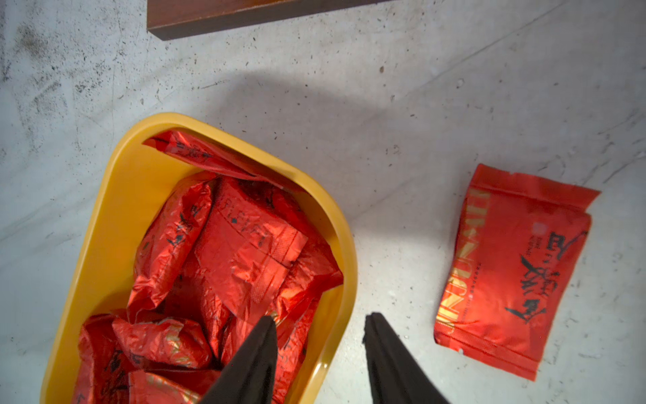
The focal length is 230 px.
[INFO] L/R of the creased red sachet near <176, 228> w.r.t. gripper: left
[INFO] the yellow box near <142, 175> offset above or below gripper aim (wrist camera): up: 3 cm
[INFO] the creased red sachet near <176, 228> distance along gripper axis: 5 cm
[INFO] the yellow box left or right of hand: left
